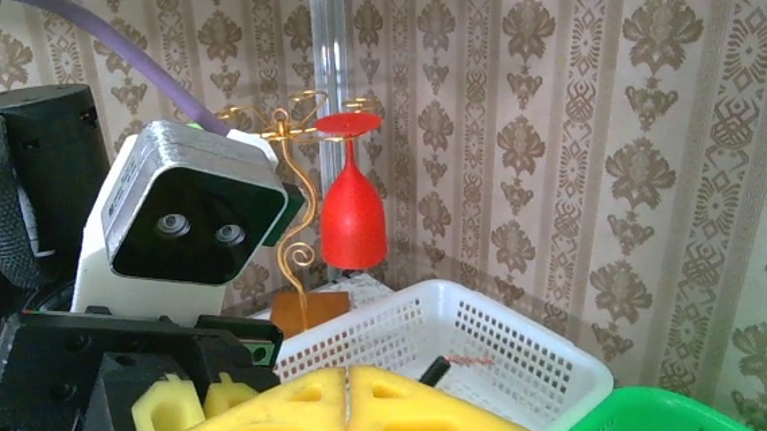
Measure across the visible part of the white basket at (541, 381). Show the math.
Real size ≈ 30.4 cm
Edges: (326, 322), (612, 385)
Size in pixels = √((612 − 326)² + (385 − 322)²) = 293 px
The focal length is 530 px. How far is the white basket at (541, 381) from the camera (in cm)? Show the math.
Depth = focal length × real size ÷ size in pixels = 530 × 30.4 ÷ 293 = 55.0 cm
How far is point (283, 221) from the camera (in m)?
0.17
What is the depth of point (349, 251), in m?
0.61
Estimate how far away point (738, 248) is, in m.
0.46
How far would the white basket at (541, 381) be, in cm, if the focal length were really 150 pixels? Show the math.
Depth = focal length × real size ÷ size in pixels = 150 × 30.4 ÷ 293 = 15.6 cm
